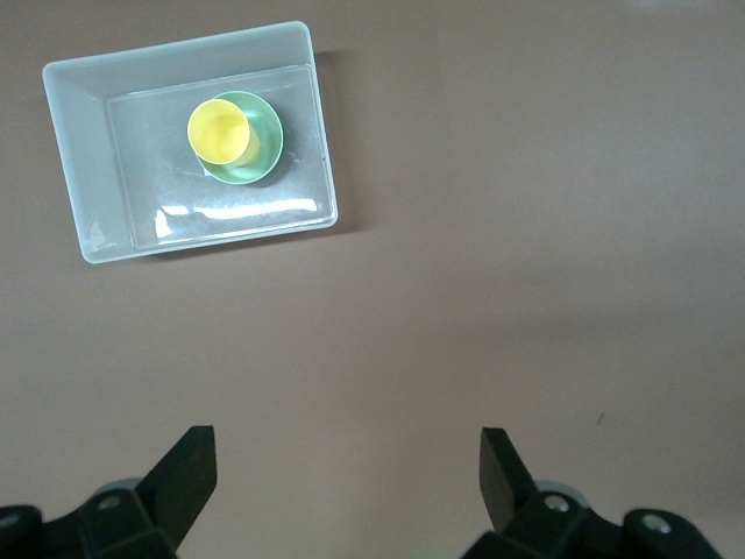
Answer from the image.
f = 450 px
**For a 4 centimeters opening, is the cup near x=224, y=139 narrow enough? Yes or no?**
no

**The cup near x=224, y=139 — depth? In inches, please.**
22.5

